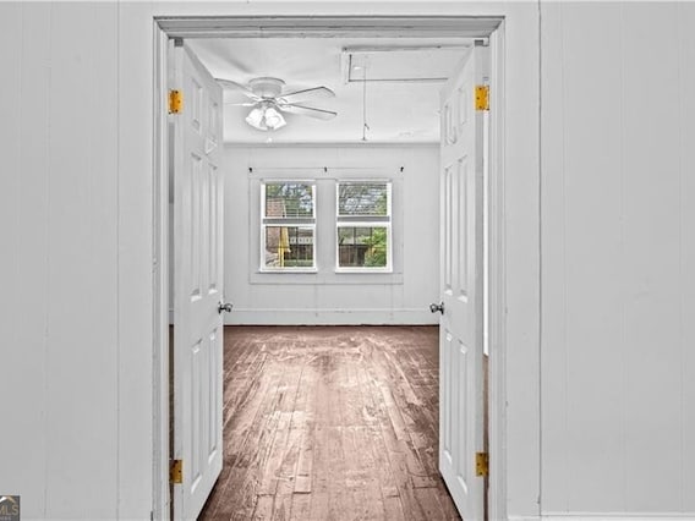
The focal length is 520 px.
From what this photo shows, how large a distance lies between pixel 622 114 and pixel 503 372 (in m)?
1.04

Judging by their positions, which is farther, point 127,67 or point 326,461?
point 326,461

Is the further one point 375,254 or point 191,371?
point 375,254

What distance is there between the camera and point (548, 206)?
1.93m

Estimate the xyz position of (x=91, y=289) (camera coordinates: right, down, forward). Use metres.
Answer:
(-0.94, 0.11, 1.90)

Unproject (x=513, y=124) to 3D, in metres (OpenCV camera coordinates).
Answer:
(0.60, -0.50, 1.92)

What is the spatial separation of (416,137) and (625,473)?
19.7 ft

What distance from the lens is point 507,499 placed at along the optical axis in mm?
1938

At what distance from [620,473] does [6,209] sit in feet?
8.06

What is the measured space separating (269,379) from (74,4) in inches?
139

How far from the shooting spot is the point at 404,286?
803 centimetres

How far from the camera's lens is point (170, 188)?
200cm

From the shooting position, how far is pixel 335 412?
12.4 feet

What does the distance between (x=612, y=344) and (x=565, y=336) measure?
172 mm

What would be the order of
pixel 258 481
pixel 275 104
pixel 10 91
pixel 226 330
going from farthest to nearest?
pixel 226 330 → pixel 275 104 → pixel 258 481 → pixel 10 91

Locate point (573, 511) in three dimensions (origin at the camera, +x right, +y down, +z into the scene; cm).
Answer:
(83, 92, 194)

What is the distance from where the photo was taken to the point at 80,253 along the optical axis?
6.23 ft

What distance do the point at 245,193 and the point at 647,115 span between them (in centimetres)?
656

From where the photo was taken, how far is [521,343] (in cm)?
192

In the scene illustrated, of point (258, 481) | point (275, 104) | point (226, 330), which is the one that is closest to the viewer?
point (258, 481)

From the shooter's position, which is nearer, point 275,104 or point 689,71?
point 689,71

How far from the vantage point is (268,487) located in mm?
2585

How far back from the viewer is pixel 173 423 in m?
2.06
